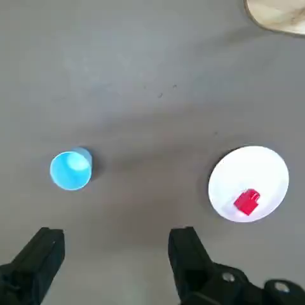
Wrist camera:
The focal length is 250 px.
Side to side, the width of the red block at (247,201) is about 0.058 m.
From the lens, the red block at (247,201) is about 0.557 m away.
